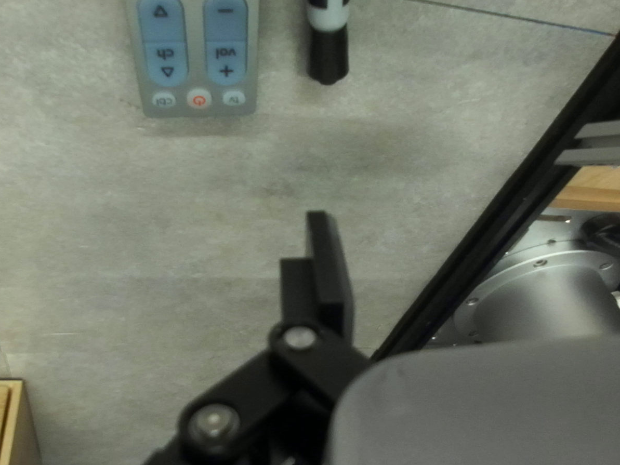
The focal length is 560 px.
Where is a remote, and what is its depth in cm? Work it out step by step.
Pixel: (194, 40)
Opposite edges: (129, 26), (258, 26)
Apparent size = 258 - 129 = 129 px
True size: about 4.6 cm
Distance = focal length * true size / apparent size = 560 * 4.6 / 129 = 20.0 cm
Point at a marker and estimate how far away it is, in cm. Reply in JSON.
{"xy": [328, 9], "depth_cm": 20.8}
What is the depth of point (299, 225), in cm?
33.2
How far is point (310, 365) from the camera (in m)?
0.099
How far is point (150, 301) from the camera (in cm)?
37.7
